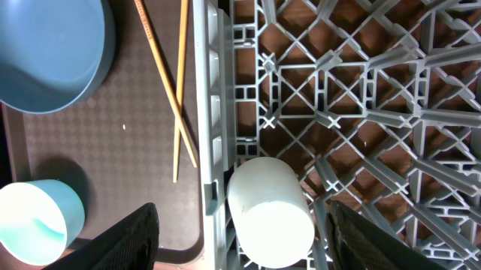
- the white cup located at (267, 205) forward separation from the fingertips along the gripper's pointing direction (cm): 7
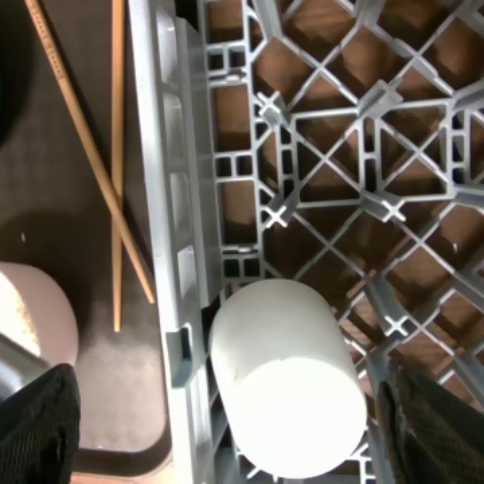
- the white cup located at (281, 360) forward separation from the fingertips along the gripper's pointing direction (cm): 7
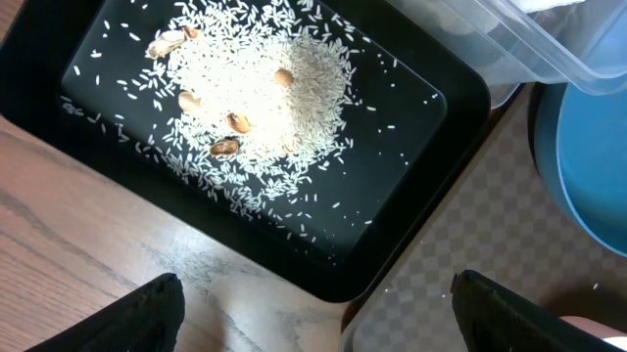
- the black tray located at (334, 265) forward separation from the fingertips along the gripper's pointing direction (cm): 13
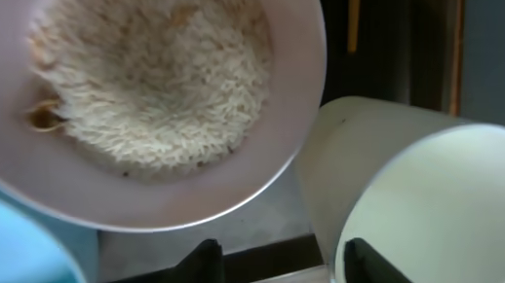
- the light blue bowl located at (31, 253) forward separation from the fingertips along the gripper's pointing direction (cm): 5
